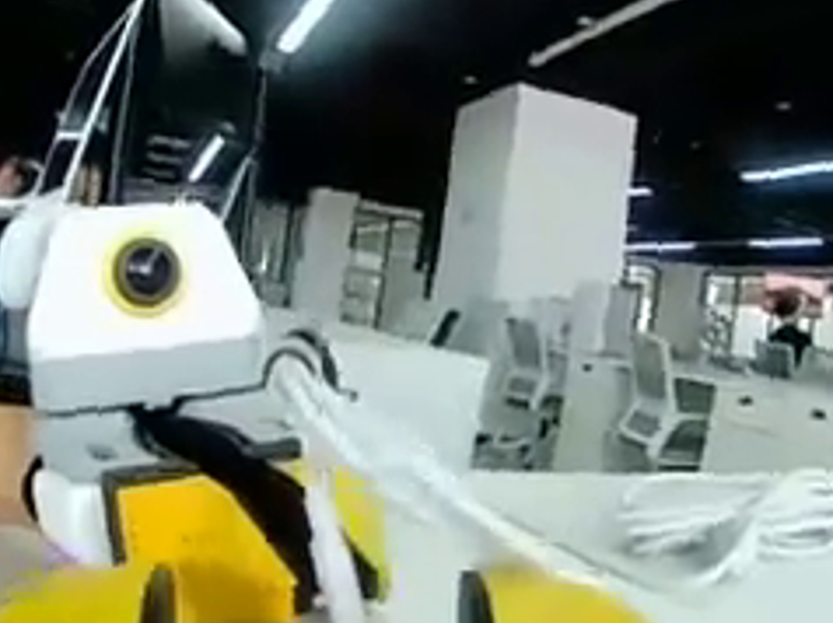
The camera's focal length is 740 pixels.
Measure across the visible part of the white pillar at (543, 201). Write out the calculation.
Actual size ~ 131.2 cm
Opposite edges: (448, 191), (626, 211)
Size in pixels = sqrt((626 - 448)**2 + (211 - 191)**2) = 179 px
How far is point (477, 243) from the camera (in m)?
5.063
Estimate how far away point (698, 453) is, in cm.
294.9
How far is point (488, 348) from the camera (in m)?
4.700
